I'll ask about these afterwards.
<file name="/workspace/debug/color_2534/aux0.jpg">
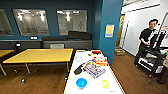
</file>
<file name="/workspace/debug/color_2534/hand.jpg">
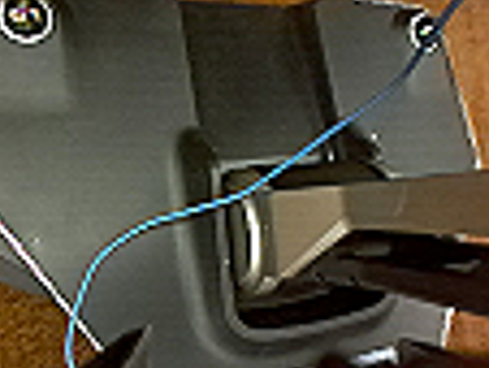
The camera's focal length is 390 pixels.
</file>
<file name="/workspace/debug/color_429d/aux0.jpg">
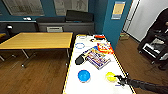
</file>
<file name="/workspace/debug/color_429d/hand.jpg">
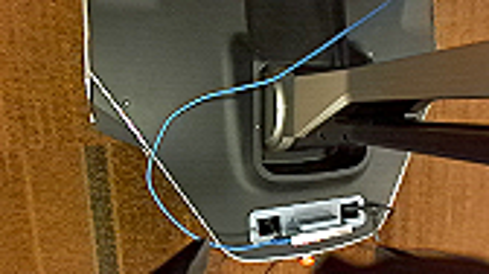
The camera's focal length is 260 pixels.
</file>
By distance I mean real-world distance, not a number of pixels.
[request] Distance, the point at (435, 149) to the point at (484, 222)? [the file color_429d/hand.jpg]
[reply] 126.2 cm
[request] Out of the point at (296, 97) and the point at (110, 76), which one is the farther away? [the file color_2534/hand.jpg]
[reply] the point at (296, 97)
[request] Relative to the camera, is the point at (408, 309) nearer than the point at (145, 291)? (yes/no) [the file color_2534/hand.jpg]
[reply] no
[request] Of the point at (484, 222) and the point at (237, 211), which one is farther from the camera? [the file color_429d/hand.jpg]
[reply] the point at (484, 222)
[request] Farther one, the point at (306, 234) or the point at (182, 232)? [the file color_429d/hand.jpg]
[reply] the point at (182, 232)
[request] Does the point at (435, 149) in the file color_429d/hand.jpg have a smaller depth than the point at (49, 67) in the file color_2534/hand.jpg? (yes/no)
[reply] yes
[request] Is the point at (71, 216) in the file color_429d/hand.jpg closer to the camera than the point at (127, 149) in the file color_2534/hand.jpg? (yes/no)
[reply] no
